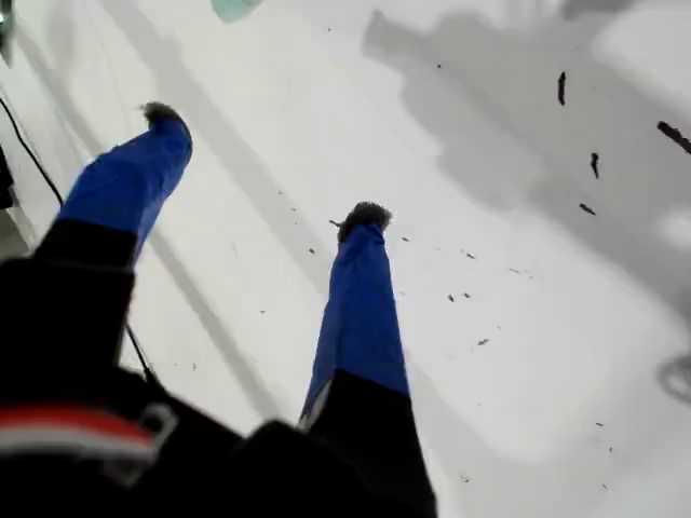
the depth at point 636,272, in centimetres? 17.4 cm
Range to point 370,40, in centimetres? 21.9 cm
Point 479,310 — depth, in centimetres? 22.7 cm
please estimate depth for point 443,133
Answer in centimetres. 21.1 cm
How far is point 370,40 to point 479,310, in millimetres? 122 mm
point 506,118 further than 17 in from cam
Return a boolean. false
